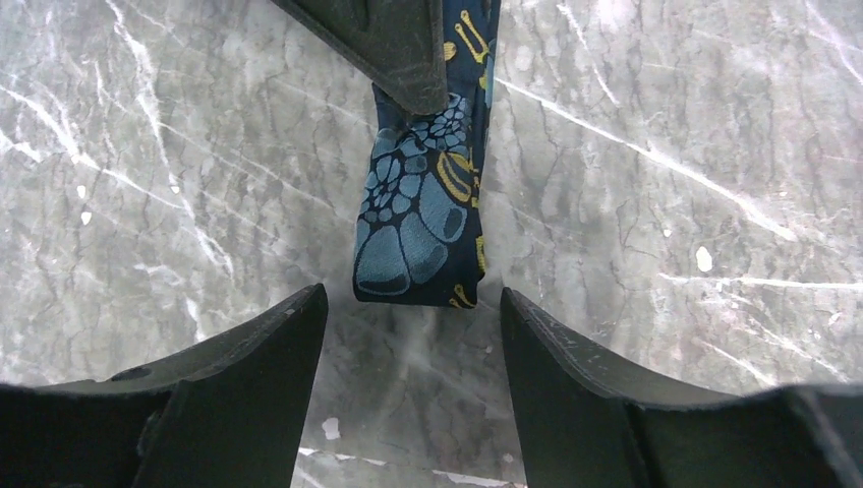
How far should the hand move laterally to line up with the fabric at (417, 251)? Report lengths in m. 0.003 m right.
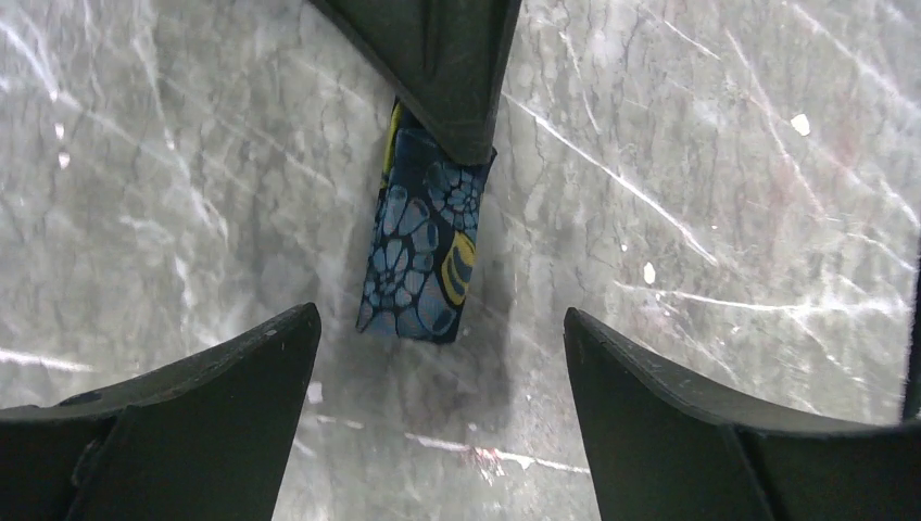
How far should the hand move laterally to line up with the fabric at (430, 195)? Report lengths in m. 0.005 m left.
